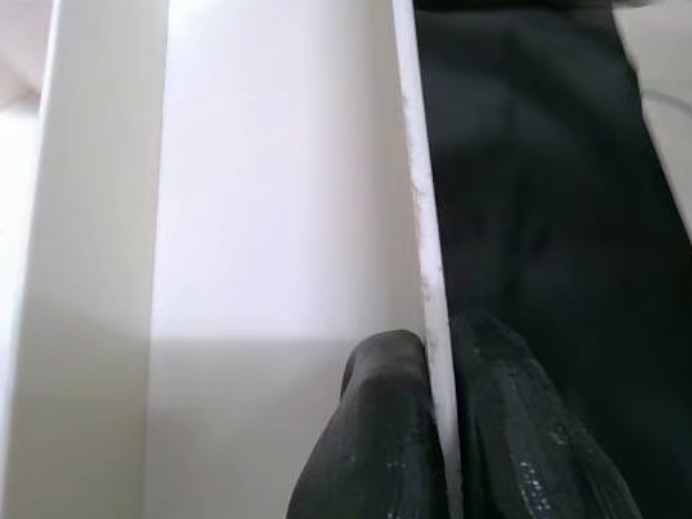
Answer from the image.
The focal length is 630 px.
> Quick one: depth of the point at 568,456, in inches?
about 2.4 in
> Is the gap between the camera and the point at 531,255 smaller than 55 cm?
yes
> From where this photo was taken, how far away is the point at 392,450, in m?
about 0.062 m
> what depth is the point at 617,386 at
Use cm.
about 20.4 cm
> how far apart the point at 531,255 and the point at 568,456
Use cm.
about 18.2 cm
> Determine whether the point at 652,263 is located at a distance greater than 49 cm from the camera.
no
